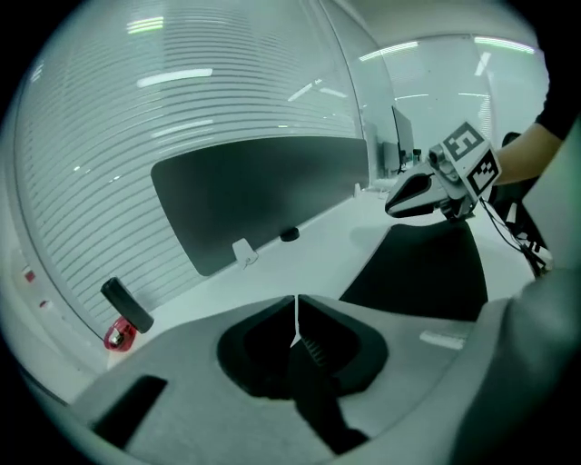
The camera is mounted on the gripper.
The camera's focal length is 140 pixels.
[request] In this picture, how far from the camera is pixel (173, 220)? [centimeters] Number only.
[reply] 19.6
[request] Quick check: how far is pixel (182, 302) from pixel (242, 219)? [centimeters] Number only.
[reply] 22.1
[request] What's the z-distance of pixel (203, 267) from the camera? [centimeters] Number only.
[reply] 24.8
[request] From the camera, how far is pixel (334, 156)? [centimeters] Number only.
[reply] 42.7
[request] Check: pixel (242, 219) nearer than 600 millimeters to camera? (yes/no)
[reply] yes
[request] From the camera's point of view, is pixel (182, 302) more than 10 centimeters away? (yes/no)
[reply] yes
